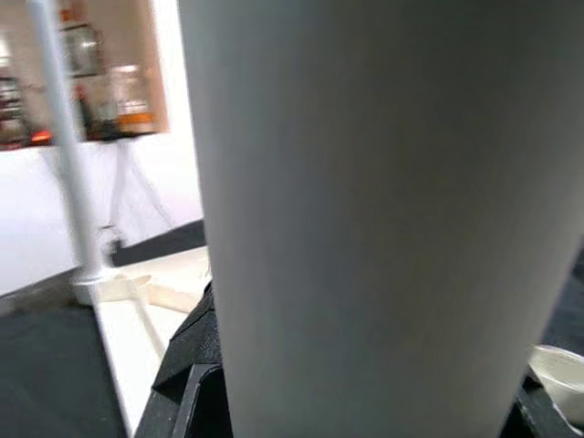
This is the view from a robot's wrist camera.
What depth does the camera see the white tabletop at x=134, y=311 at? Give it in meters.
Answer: 0.471
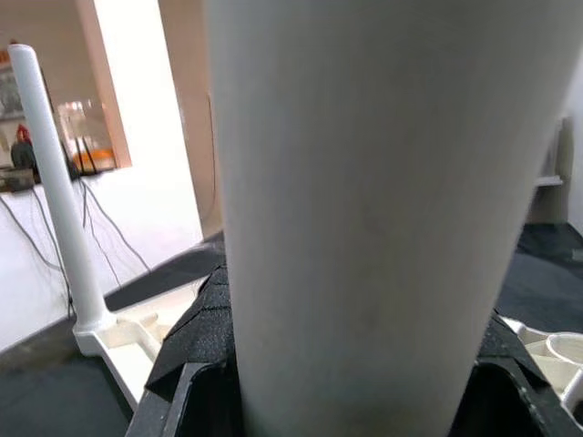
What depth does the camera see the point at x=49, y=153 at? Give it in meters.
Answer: 0.476
